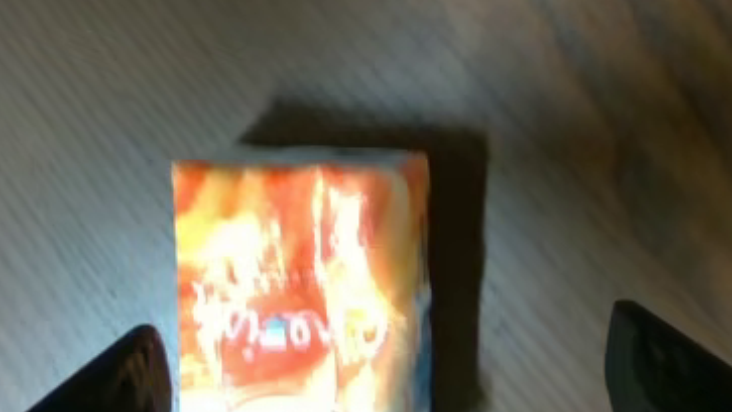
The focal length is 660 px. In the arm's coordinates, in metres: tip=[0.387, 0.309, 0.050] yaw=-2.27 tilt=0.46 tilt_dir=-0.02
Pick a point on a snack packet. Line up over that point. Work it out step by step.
Snack packet: at (297, 217)
Going straight down, the gripper lands at: (417, 306)
Error right in the picture: about -0.021 m
Error up in the picture: about 0.017 m
Picture right, in the arm's axes = (cos(yaw), sin(yaw)) = (cos(-2.27), sin(-2.27)) = (-0.644, -0.765)
Picture up, in the arm's axes = (-sin(yaw), cos(yaw)) = (0.765, -0.644)
Move = error right * picture right + error up * picture up = -0.021 * (-0.644, -0.765) + 0.017 * (0.765, -0.644) = (0.027, 0.005) m
Target = tip + move = (0.387, 0.309) + (0.027, 0.005) = (0.414, 0.314) m
Distance to move = sqrt(0.027^2 + 0.005^2) = 0.027 m
Already lined up (within 0.02 m)? 0.027 >= 0.02, so no
